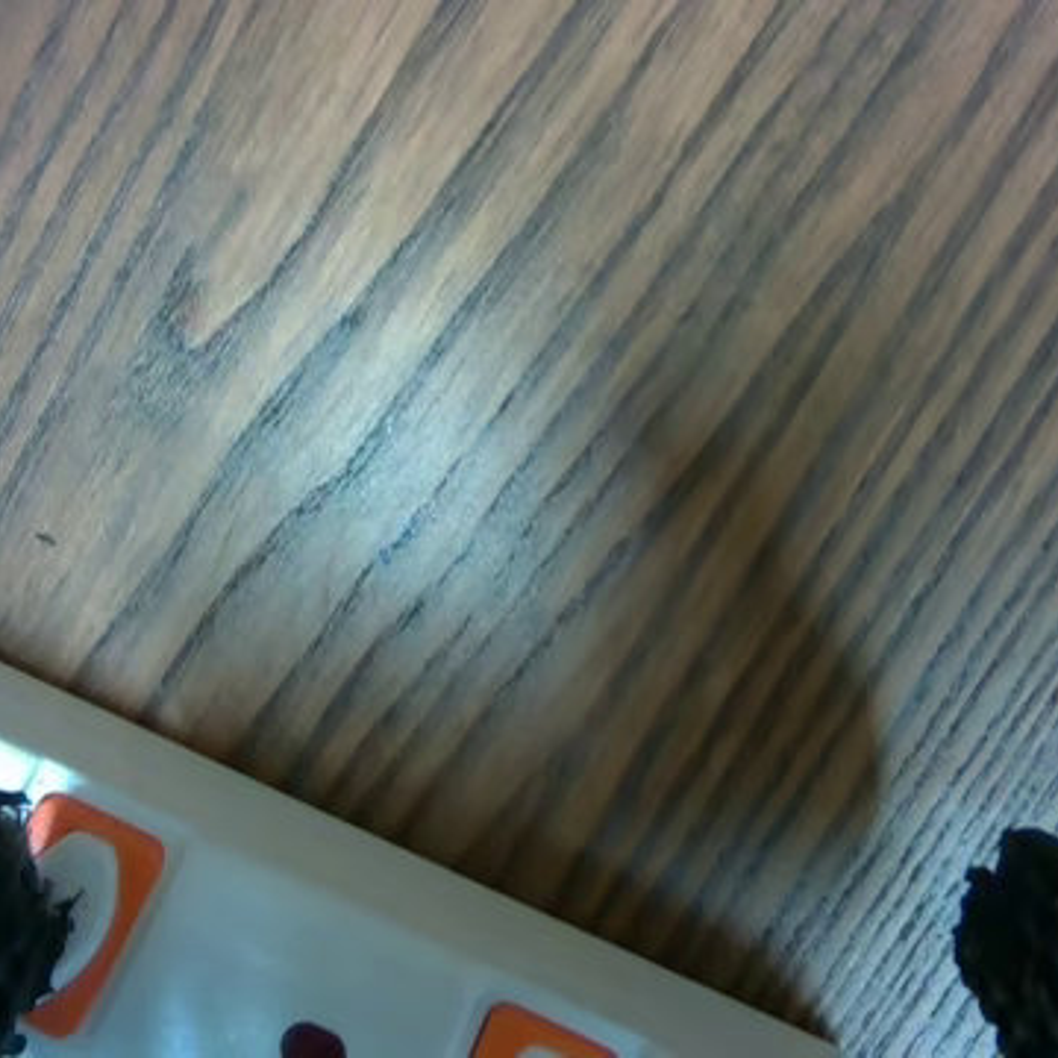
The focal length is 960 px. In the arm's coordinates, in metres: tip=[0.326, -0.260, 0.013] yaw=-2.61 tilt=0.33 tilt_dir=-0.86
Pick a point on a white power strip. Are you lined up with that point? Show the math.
White power strip: at (274, 927)
Spot straight below the gripper: (541, 782)
Error right in the picture ≈ -0.027 m
Error up in the picture ≈ -0.008 m
Picture right, in the arm's axes = (cos(yaw), sin(yaw)) = (cos(-2.61), sin(-2.61)) = (-0.862, -0.507)
Picture up, in the arm's axes = (-sin(yaw), cos(yaw)) = (0.507, -0.862)
Move = error right × picture right + error up × picture up = -0.027 × (-0.862, -0.507) + (-0.008) × (0.507, -0.862) = (0.019, 0.021) m
Goal = tip + move = (0.326, -0.260) + (0.019, 0.021) = (0.345, -0.239) m
Distance to move = √(0.019² + 0.021²) = 0.028 m
Lined up (within 0.02 m)? 0.028 ≥ 0.02, so no
